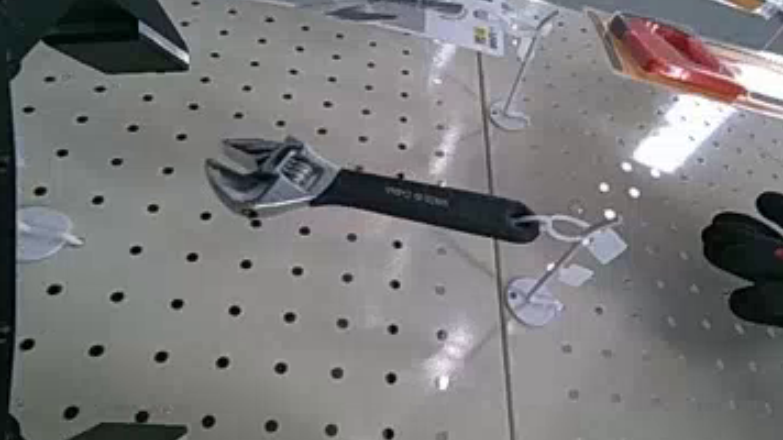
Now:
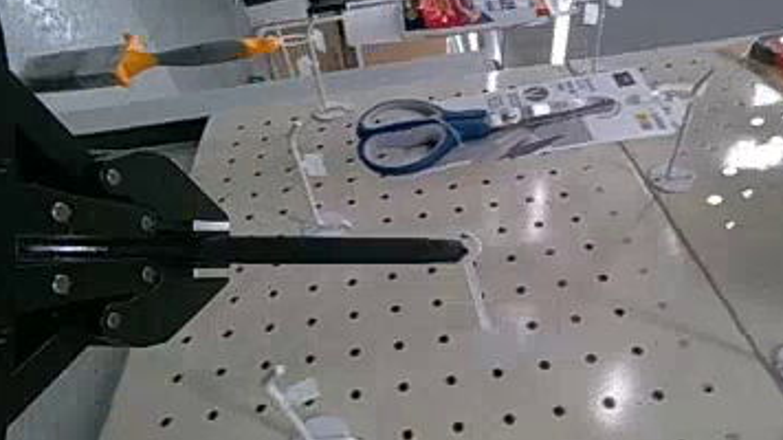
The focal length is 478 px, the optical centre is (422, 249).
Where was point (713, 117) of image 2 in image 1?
[570, 79]
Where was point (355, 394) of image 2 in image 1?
[97, 200]
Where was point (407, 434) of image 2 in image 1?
[136, 249]
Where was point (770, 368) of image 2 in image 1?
[501, 290]
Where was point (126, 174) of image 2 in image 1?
out of view
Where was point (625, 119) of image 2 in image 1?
[464, 27]
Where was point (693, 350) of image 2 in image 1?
[446, 259]
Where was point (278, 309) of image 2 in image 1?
[48, 95]
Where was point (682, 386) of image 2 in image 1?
[421, 283]
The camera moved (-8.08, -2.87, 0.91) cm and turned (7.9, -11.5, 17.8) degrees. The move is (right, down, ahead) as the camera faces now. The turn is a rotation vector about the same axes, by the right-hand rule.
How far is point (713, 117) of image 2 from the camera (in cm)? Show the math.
Same point in image 1: (570, 79)
Lens distortion: small
With the camera's turn undone = (570, 79) rotated by (-7.9, 11.5, -17.8) degrees = (619, 87)
Disparity in x = 619 - 713 = -94 px
Pixels from centre = 619 - 422 = 197 px
Depth = (focal length × move right - pixels from centre × move ahead) / disparity = (478 × (-8.08) - 197 × 0.91) / (-94) = (-3862.24 - 179.27) / (-94) = -4041.51 / (-94) = 43.0 cm
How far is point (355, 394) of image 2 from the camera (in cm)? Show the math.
Same point in image 1: (97, 200)
Lens distortion: small
With the camera's turn undone = (97, 200) rotated by (-7.9, 11.5, -17.8) degrees = (229, 345)
Disparity in x = 229 - 355 = -126 px
Pixels from centre = 229 - 422 = -193 px
Depth = (focal length × move right - pixels from centre × move ahead) / disparity = (478 × (-8.08) - (-193) × 0.91) / (-126) = (-3862.24 - (-175.63)) / (-126) = -3686.61 / (-126) = 29.3 cm
